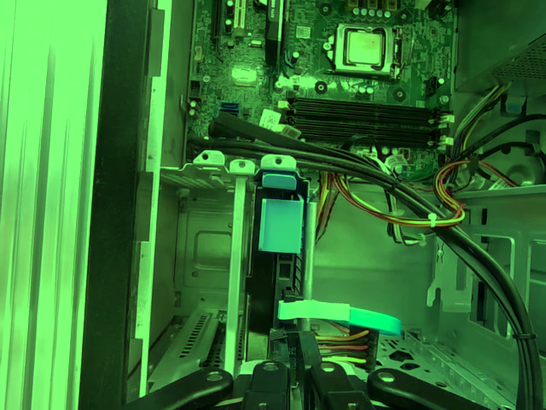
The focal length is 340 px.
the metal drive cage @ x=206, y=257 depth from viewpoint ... 12.5 in
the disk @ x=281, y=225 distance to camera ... 6.6 in
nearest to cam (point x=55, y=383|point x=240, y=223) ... Point x=240, y=223
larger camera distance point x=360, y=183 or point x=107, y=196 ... Point x=360, y=183
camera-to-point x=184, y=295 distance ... 12.4 in
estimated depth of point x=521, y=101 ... 13.0 in
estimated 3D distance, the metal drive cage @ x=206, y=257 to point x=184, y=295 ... 1.6 in
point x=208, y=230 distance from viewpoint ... 12.5 in
